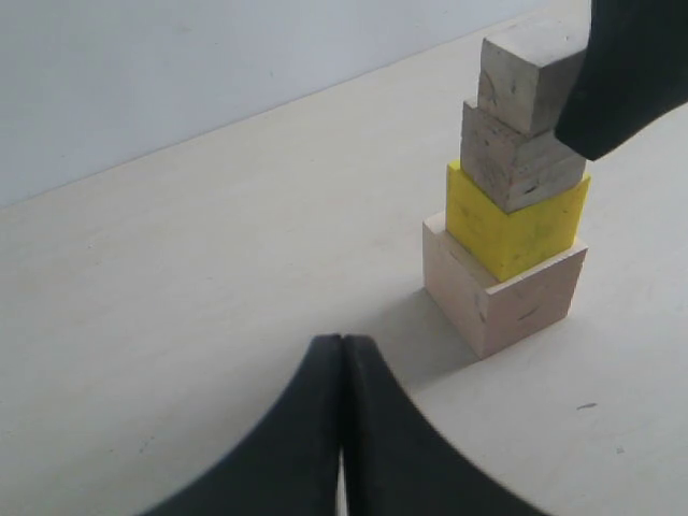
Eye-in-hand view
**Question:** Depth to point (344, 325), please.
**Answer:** Roughly 42.6cm

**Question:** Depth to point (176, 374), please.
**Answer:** Roughly 41.3cm

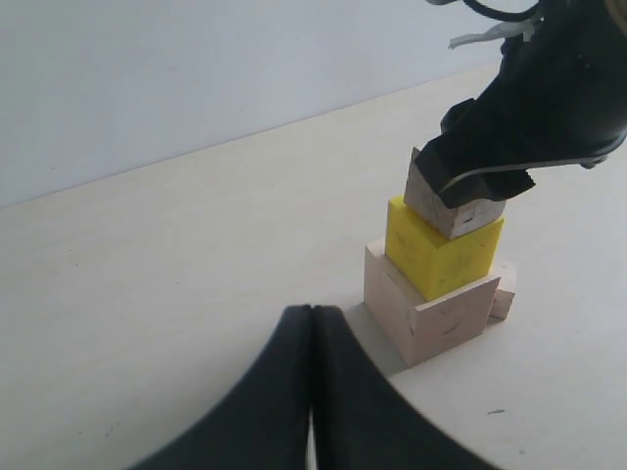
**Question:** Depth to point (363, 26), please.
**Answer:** Roughly 68.3cm

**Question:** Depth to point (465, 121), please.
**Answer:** Roughly 27.9cm

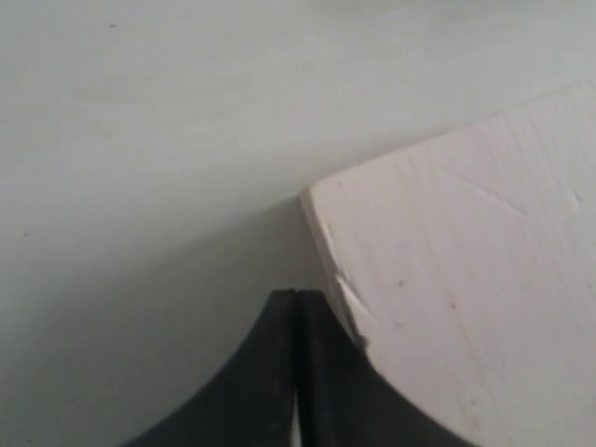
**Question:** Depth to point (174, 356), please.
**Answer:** Roughly 16.5cm

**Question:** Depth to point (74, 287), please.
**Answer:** Roughly 16.5cm

